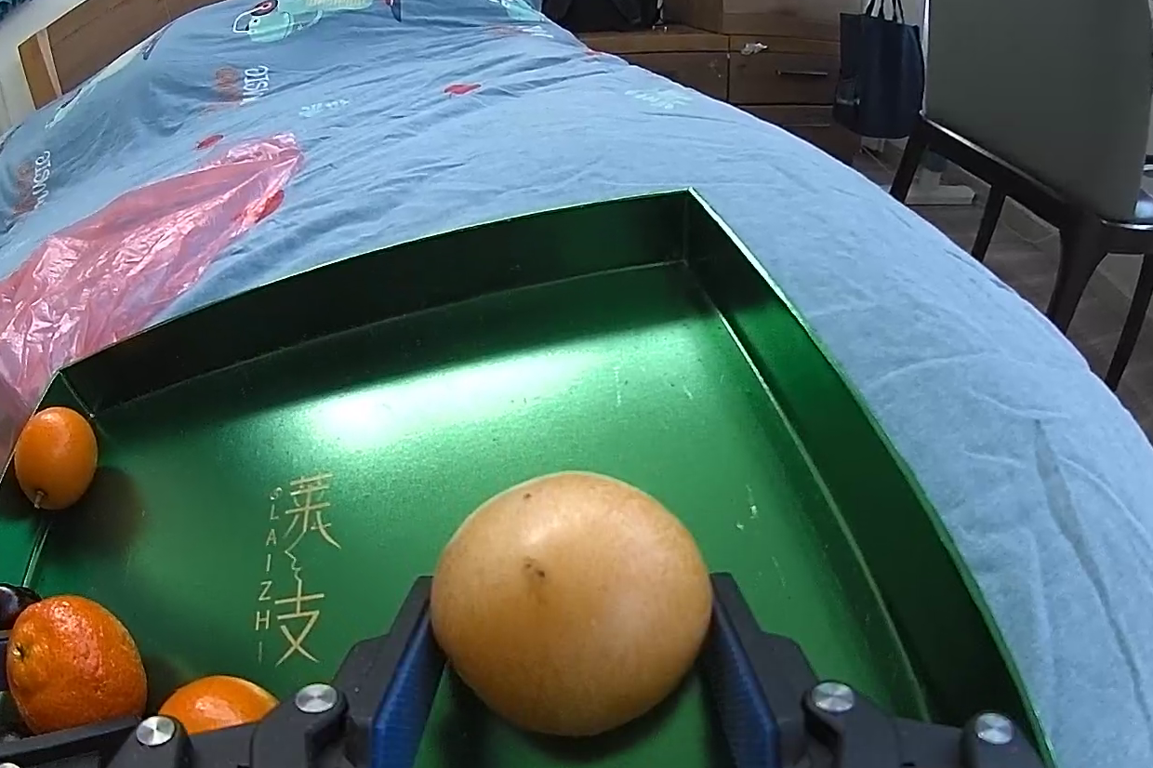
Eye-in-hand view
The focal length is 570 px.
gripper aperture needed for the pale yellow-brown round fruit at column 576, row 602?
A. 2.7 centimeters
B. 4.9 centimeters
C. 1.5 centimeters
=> B
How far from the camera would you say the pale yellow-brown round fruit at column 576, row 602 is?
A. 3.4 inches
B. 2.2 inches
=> A
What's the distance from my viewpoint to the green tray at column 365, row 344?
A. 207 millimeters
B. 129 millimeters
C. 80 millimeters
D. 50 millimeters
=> A
